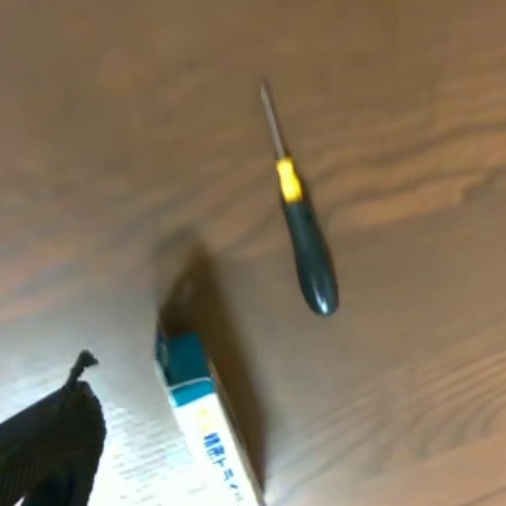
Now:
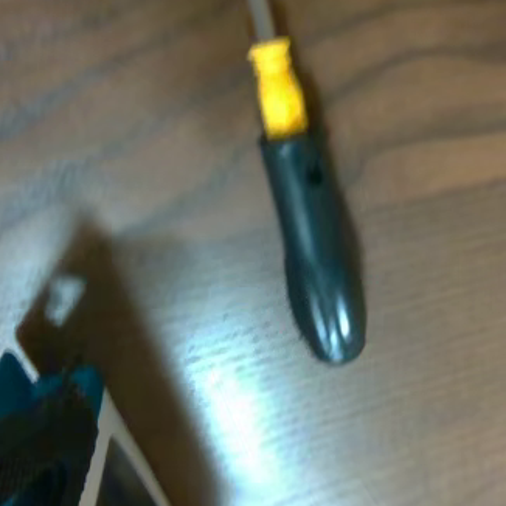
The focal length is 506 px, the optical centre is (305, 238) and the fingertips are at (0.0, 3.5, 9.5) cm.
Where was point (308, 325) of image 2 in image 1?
[310, 295]
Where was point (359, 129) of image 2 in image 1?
[325, 197]
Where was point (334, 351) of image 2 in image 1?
[324, 310]
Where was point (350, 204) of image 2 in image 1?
[324, 233]
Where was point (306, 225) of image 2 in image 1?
[306, 242]
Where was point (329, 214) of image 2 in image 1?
[316, 236]
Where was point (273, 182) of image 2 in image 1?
[290, 223]
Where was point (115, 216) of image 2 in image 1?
[213, 245]
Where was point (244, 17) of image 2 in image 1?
[271, 148]
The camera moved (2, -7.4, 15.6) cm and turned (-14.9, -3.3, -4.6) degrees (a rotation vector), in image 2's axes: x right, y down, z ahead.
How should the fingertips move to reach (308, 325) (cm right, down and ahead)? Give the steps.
Same point in image 1: (310, 295)
Lens distortion: small
Corrected for the turn = (310, 295) rotated by (14.9, 3.3, 4.6) degrees = (340, 164)
Disparity in y = 164 - 325 = -161 px
Pixels from centre = 164 - 238 = -74 px
Depth = (focal length · move down - pixels from centre · move ahead) / disparity = (506 · (-7.4) - (-74) · 15.6) / (-161) = (-3744.4 - (-1154.4)) / (-161) = -2590 / (-161) = 16.1 cm
Right of the camera = (x - centre x) · depth / focal length = (308 - 305) · 16.1 / 506 = 0.1 cm
Down from the camera = (y - centre y) · depth / focal length = (325 - 238) · 16.1 / 506 = 2.8 cm
Offset = (right, down, depth) - fingertips = (0.1, 2.8, 16.1) - (0.0, 3.5, 9.5) = (0.1, -0.7, 6.6) cm
If I closed now, would that point be between the fingertips? no
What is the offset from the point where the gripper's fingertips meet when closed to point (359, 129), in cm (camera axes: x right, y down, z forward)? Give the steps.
Same point in image 1: (325, 197)
Lens distortion: small
Corrected for the turn = (325, 197) rotated by (14.9, 3.3, 4.6) degrees = (365, 61)
Disparity in y = 61 - 129 = -68 px
Pixels from centre = 61 - 238 = -177 px
Depth = (focal length · move down - pixels from centre · move ahead) / disparity = (506 · (-7.4) - (-177) · 15.6) / (-68) = (-3744.4 - (-2761.2)) / (-68) = -983.2 / (-68) = 14.5 cm
Right of the camera = (x - centre x) · depth / focal length = (359 - 305) · 14.5 / 506 = 1.5 cm
Down from the camera = (y - centre y) · depth / focal length = (129 - 238) · 14.5 / 506 = -3.1 cm
Offset = (right, down, depth) - fingertips = (1.5, -3.1, 14.5) - (0.0, 3.5, 9.5) = (1.5, -6.6, 5.0) cm
If I closed now, would that point be between the fingertips? no
